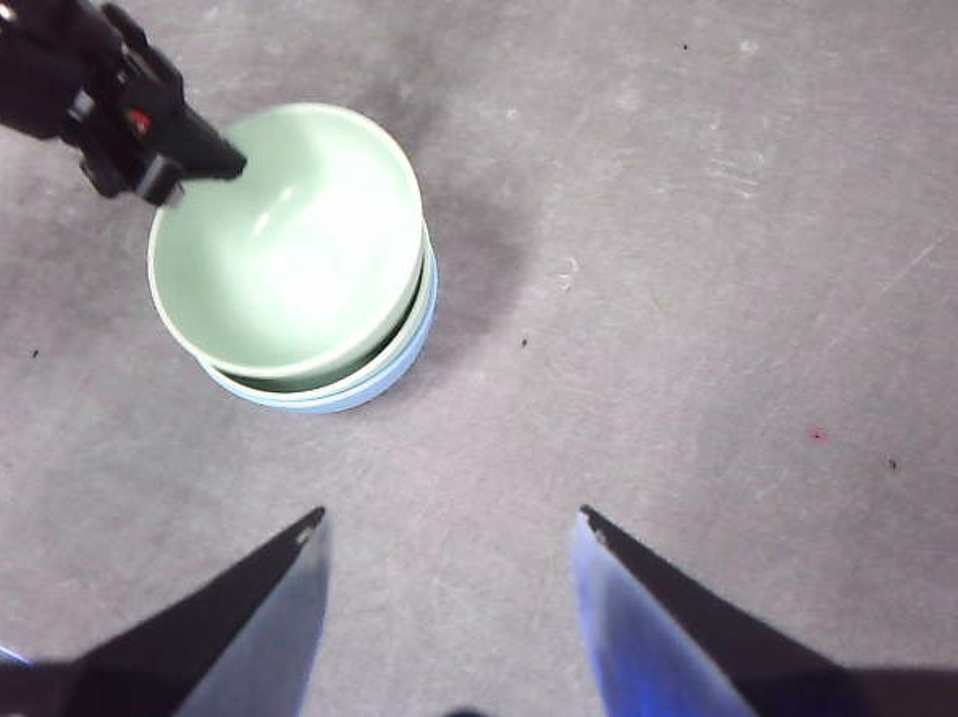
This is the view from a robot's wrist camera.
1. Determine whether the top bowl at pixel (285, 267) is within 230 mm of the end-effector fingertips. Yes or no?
no
